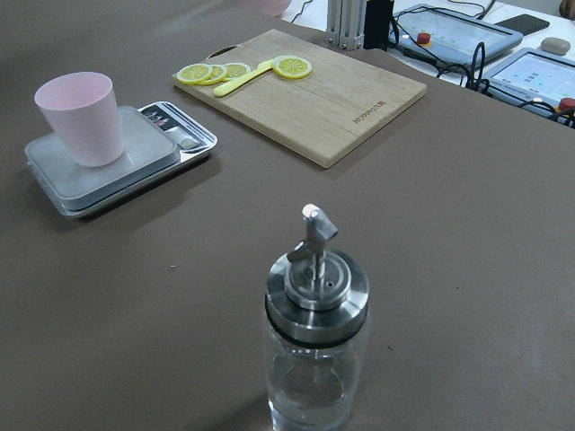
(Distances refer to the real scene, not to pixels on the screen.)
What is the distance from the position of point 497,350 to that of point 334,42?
0.59m

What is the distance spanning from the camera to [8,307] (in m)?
0.39

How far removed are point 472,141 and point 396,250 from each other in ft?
0.74

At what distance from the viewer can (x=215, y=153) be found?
549mm

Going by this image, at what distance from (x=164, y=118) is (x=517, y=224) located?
459mm

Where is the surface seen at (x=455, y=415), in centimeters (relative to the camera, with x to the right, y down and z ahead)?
(12.6, 15.3, 31.5)

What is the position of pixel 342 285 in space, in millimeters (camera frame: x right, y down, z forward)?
(26, 34, 196)

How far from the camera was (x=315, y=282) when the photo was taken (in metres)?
0.20

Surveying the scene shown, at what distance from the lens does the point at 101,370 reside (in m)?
0.35

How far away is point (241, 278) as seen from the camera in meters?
0.41

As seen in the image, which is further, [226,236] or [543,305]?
[226,236]

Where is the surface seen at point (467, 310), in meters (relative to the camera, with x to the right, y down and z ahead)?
(0.163, 0.087, 0.377)

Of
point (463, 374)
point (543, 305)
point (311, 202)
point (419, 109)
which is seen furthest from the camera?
point (419, 109)

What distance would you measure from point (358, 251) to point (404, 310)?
7.7 cm

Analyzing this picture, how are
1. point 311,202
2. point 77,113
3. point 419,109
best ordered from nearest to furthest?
point 77,113 → point 311,202 → point 419,109

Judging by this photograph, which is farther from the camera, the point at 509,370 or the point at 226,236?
the point at 226,236

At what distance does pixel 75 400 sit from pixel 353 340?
25.2 centimetres

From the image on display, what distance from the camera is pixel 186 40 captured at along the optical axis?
799 millimetres

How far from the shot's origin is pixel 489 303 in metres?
0.38

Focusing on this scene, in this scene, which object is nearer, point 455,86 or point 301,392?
point 301,392

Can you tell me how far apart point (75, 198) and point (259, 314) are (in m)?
0.23

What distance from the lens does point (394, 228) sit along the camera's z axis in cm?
45.0

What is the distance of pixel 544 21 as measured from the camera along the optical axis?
1.06 metres
